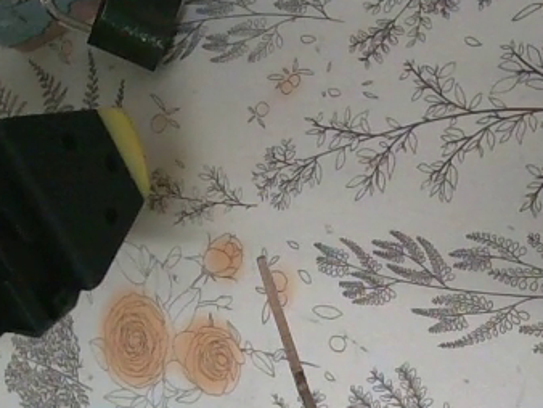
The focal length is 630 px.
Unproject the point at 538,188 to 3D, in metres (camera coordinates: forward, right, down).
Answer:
(0.178, 0.078, -0.004)

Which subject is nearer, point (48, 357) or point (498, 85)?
point (498, 85)

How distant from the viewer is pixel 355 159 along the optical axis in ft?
0.700

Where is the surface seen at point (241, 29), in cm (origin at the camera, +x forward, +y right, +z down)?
(24.6, -1.1, -6.7)

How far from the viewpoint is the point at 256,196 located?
0.236m

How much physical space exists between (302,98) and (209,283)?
0.260 feet

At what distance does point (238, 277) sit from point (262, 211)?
27mm

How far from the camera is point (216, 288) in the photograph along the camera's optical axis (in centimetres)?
24.3

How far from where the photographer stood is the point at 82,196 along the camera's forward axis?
0.664 feet

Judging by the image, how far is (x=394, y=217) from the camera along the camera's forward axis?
0.668 feet

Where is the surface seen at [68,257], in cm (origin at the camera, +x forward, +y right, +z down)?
(20.0, -6.3, 1.7)

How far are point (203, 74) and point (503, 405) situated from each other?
16.5cm

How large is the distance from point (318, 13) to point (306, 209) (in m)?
0.071

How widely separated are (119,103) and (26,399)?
14.6 cm

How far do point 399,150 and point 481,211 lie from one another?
0.034 meters

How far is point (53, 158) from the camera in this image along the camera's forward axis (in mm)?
194

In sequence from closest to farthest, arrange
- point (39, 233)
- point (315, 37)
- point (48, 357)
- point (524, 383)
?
point (524, 383) → point (39, 233) → point (315, 37) → point (48, 357)

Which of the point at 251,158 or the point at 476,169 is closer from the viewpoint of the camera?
the point at 476,169

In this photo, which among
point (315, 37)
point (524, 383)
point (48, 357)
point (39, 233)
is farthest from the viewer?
point (48, 357)

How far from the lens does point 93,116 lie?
0.680 ft

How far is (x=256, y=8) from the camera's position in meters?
0.242

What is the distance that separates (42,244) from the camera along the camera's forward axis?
19.9 centimetres
